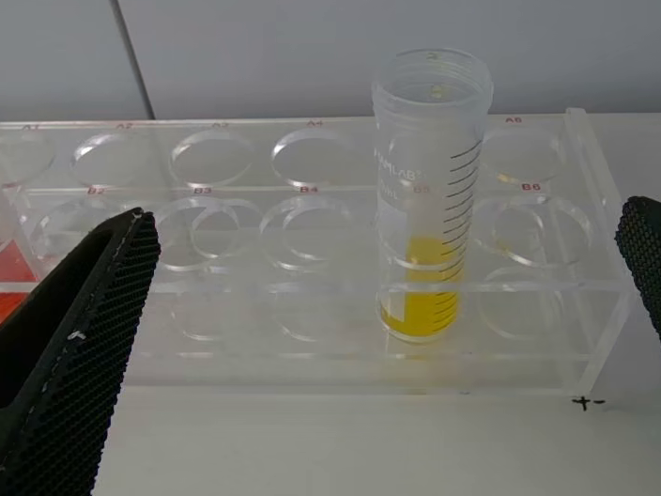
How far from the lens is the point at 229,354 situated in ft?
0.792

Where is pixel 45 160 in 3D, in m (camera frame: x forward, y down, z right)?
(0.232, -0.033, -0.108)

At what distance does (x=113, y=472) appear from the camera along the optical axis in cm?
21.5

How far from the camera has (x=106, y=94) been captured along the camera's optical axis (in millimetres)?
357

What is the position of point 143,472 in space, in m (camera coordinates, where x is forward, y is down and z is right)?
(0.215, 0.079, -0.066)

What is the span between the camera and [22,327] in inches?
3.55

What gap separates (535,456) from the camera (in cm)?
21.1

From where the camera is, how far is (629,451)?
21.0 cm

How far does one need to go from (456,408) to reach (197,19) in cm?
23.4

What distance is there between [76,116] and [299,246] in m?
0.194

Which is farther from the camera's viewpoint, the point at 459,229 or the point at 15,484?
the point at 459,229

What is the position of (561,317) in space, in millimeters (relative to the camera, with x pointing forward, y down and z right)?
(236, 27, 90)

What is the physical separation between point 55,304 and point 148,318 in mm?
158

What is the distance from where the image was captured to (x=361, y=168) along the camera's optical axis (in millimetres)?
225

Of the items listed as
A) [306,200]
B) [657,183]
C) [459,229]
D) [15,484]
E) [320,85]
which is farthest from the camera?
[320,85]

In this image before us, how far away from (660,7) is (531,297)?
0.183 m

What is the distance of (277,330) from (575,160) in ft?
0.417

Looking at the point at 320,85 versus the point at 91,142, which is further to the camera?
the point at 320,85

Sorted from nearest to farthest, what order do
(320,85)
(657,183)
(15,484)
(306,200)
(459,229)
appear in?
(15,484) → (459,229) → (306,200) → (657,183) → (320,85)

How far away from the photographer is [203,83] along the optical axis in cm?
35.0

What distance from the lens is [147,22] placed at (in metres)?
0.324

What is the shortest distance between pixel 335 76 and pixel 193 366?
185mm

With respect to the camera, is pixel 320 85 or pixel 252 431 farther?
pixel 320 85
